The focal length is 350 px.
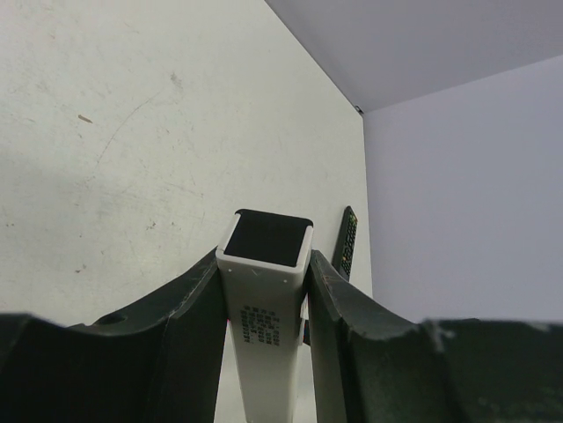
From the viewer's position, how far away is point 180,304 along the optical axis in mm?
85

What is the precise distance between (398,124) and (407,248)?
335 millimetres

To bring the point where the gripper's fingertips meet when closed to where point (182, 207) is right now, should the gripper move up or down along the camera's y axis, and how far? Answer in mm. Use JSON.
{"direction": "up", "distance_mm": 26}

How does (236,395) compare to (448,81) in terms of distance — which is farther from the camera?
(448,81)

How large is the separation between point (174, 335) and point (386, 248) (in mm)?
844

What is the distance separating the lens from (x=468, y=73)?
31.98 inches

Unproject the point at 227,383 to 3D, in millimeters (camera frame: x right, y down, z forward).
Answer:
(-61, 195, 399)

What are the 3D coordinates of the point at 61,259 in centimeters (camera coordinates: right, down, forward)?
(-17.2, 3.5, 27.0)

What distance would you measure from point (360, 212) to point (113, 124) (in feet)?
2.039

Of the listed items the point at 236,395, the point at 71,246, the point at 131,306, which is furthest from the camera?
the point at 236,395

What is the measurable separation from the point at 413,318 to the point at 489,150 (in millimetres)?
423

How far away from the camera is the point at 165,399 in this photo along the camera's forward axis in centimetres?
7.0

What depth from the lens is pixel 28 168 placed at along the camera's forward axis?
25.9 centimetres

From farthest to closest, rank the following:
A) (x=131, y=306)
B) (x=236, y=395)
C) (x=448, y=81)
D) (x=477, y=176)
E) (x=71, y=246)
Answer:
(x=448, y=81), (x=477, y=176), (x=236, y=395), (x=71, y=246), (x=131, y=306)

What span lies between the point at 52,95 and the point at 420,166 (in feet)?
2.616

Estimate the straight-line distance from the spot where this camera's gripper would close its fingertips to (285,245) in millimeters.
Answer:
31

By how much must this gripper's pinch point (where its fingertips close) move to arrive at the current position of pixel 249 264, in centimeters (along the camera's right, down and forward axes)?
(-0.5, -0.1, -3.5)

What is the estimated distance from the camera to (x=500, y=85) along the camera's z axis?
80.2cm

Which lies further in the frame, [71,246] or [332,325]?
[71,246]

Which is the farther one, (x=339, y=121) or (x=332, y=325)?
(x=339, y=121)

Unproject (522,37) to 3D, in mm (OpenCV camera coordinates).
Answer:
(499, -365, 701)

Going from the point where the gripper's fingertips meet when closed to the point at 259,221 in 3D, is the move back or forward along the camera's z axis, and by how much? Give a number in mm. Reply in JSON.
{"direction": "back", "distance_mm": 23}

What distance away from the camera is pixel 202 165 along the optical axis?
1.358ft

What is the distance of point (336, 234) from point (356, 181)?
7.84 inches

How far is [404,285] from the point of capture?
0.818 meters

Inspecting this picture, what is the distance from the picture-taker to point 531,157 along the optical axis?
0.735 m

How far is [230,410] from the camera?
0.397 meters
